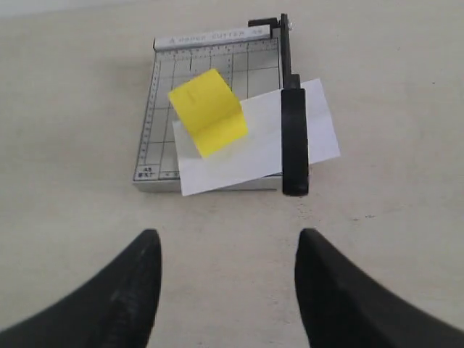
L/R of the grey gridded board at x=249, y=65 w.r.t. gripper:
right
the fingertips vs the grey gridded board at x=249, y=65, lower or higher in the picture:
lower
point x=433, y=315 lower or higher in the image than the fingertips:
lower
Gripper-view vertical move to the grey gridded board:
up
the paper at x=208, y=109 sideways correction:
2.0 cm left
